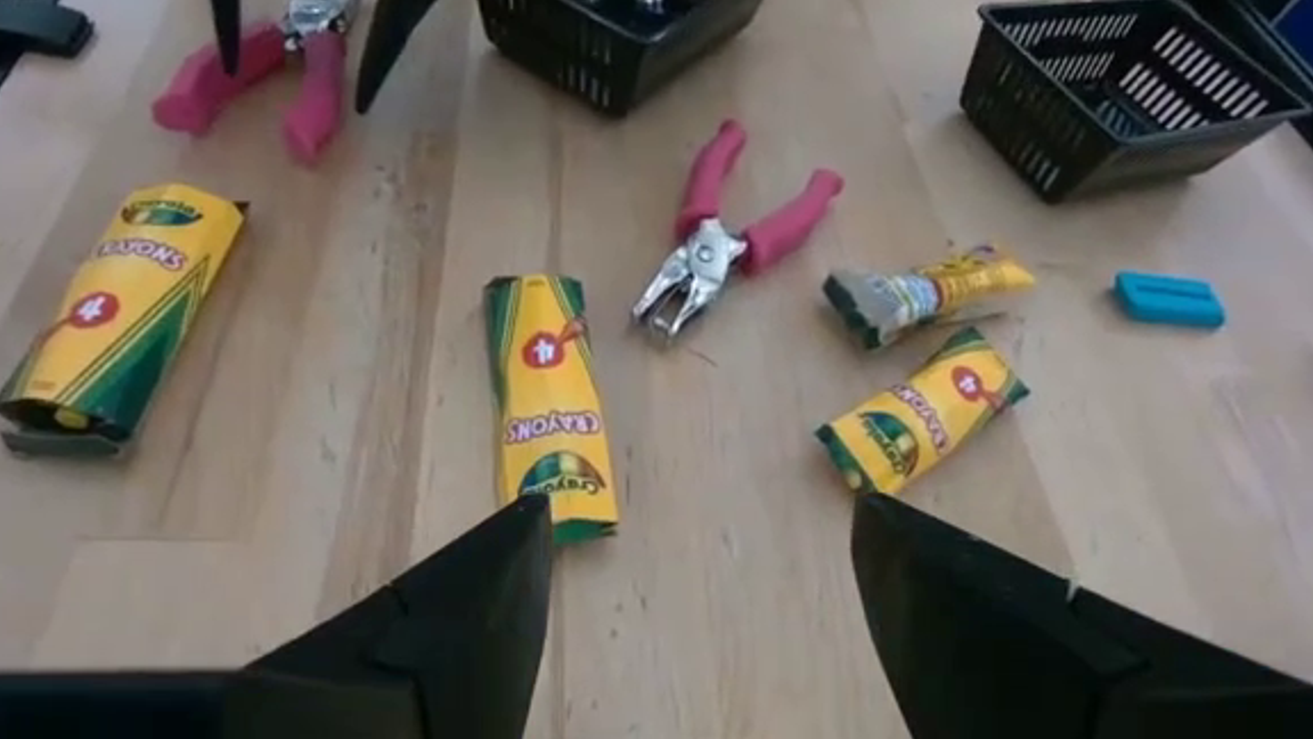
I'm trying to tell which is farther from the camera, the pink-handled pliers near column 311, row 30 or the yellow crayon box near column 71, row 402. The pink-handled pliers
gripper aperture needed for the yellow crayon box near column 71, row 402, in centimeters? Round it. 4 centimeters
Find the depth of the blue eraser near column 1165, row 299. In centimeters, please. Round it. 35 centimeters
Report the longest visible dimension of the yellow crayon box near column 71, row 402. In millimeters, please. 104 millimeters
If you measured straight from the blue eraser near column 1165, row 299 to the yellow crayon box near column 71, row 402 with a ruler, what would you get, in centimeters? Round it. 44 centimeters
